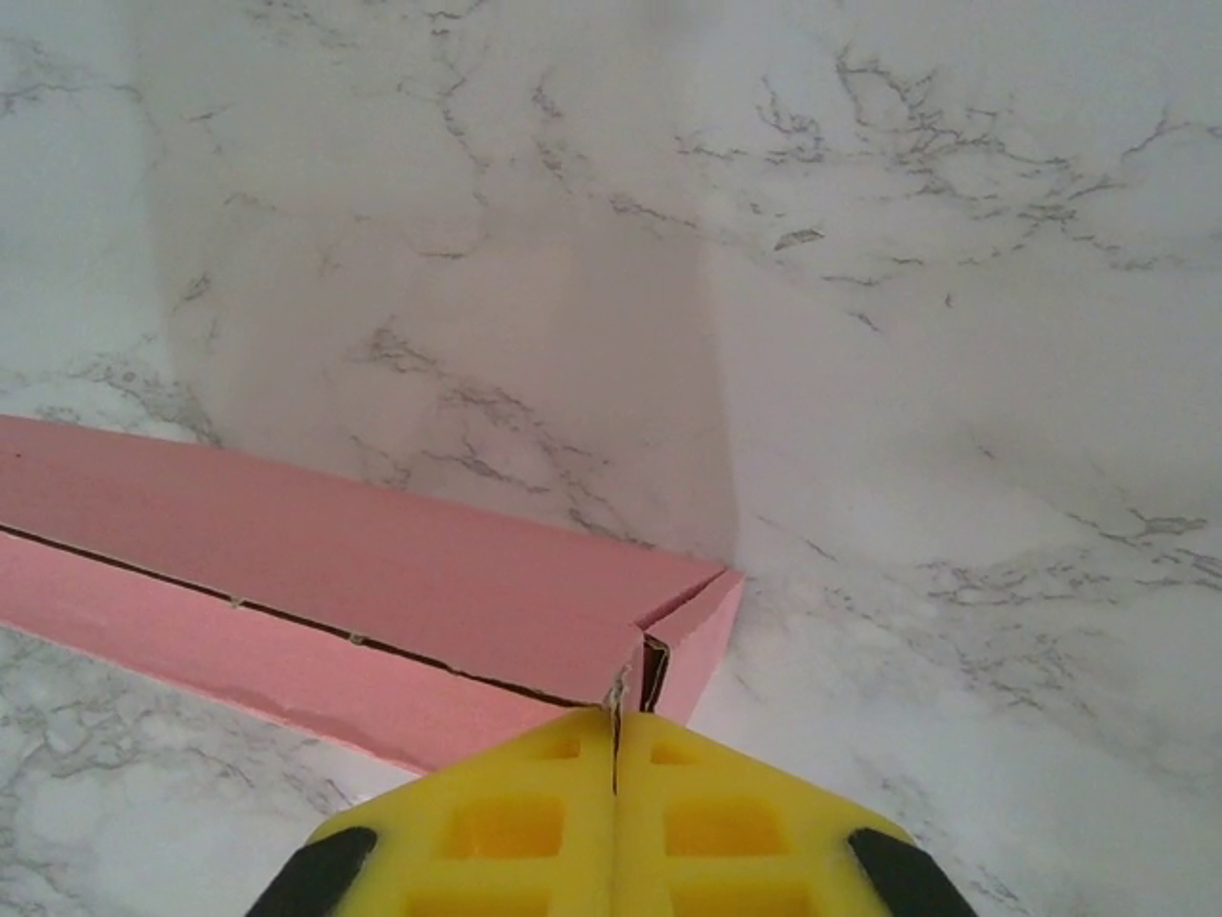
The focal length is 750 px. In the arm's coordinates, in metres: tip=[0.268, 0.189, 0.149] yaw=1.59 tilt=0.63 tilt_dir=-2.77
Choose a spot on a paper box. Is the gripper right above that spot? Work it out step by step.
Paper box: pixel (409, 629)
Where the gripper would land: (729, 654)
Error right in the image ≈ -0.031 m
Error up in the image ≈ 0.014 m
Image right, in the arm's axes = (cos(yaw), sin(yaw)) = (cos(1.59), sin(1.59)) = (-0.019, 1.000)
Image up, in the arm's axes = (-sin(yaw), cos(yaw)) = (-1.000, -0.019)
Move = error right × image right + error up × image up = -0.031 × (-0.019, 1.000) + 0.014 × (-1.000, -0.019) = (-0.013, -0.031) m
Goal = tip + move = (0.268, 0.189) + (-0.013, -0.031) = (0.255, 0.158) m
Distance to move = √((-0.013)² + (-0.031)²) = 0.034 m
Lined up (within 0.02 m)? 0.034 ≥ 0.02, so no
